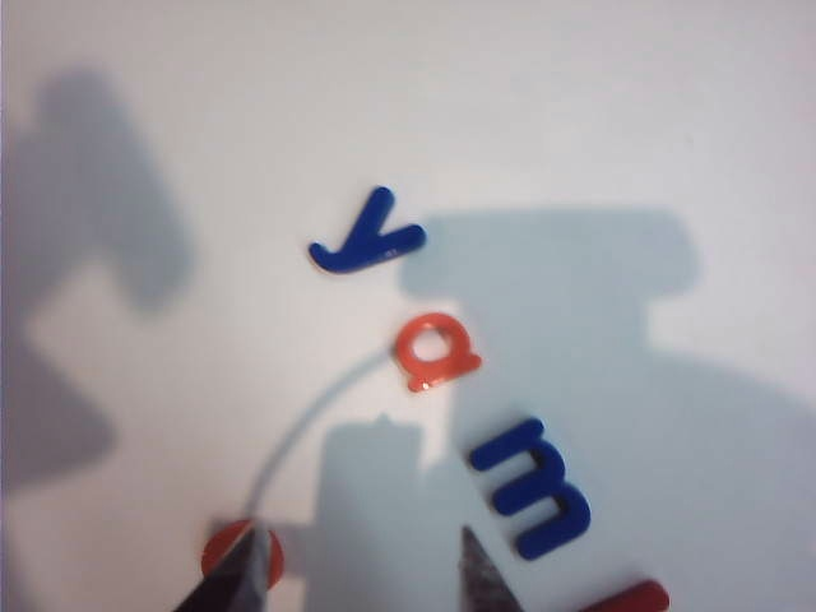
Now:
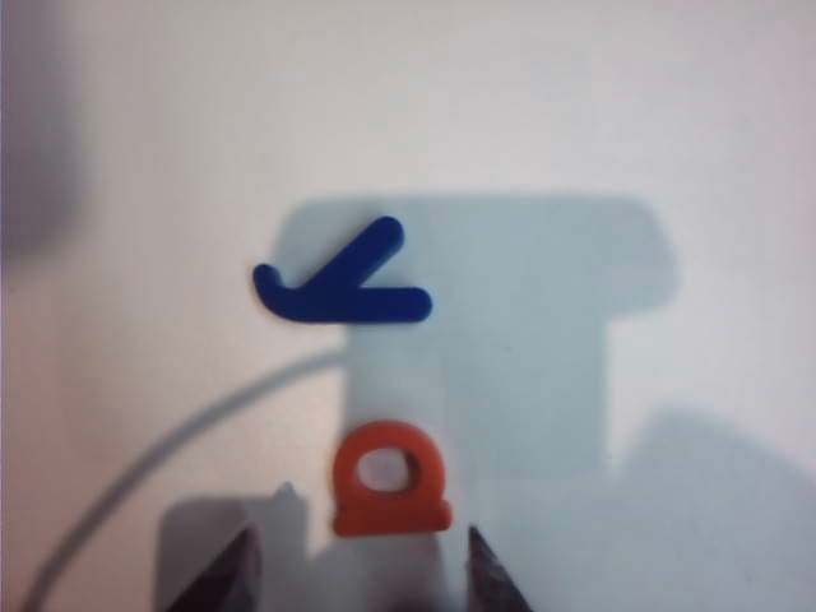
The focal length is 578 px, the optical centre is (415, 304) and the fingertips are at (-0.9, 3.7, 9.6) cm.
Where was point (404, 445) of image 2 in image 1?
[436, 326]
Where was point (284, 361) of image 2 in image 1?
[346, 301]
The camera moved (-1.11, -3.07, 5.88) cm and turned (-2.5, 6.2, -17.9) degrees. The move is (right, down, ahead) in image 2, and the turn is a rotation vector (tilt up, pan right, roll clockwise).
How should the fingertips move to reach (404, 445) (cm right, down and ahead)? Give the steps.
Match in image 1: (436, 326)
Lens distortion: small
With the camera's turn undone = (436, 326) rotated by (2.5, -6.2, 17.9) degrees = (371, 297)
Disparity in y = 297 − 445 = -148 px
Pixels from centre = 297 − 304 = -7 px
Depth = (focal length × move down − pixels from centre × move ahead) ÷ disparity = (578 × (-3.07) − (-7) × 5.88) ÷ (-148) = (-1774.46 − (-41.16)) ÷ (-148) = -1733.3 ÷ (-148) = 11.7 cm
Right of the camera = (x − centre x) × depth ÷ focal length = (404 − 415) × 11.7 ÷ 578 = -0.2 cm
Down from the camera = (y − centre y) × depth ÷ focal length = (445 − 304) × 11.7 ÷ 578 = 2.9 cm
Offset = (right, down, depth) − fingertips = (-0.2, 2.9, 11.7) − (-0.9, 3.7, 9.6) = (0.7, -0.8, 2.1) cm
Is that point where the fingertips would close? no
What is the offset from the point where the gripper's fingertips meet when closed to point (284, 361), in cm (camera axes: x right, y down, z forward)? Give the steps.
Match in image 1: (346, 301)
Lens distortion: small
With the camera's turn undone = (346, 301) rotated by (2.5, -6.2, 17.9) degrees = (291, 245)
Disparity in y = 245 − 361 = -116 px
Pixels from centre = 245 − 304 = -59 px
Depth = (focal length × move down − pixels from centre × move ahead) ÷ disparity = (578 × (-3.07) − (-59) × 5.88) ÷ (-116) = (-1774.46 − (-346.92)) ÷ (-116) = -1427.54 ÷ (-116) = 12.3 cm
Right of the camera = (x − centre x) × depth ÷ focal length = (284 − 415) × 12.3 ÷ 578 = -2.8 cm
Down from the camera = (y − centre y) × depth ÷ focal length = (361 − 304) × 12.3 ÷ 578 = 1.2 cm
Offset = (right, down, depth) − fingertips = (-2.8, 1.2, 12.3) − (-0.9, 3.7, 9.6) = (-1.9, -2.5, 2.7) cm
Is that point where the fingertips would close? no
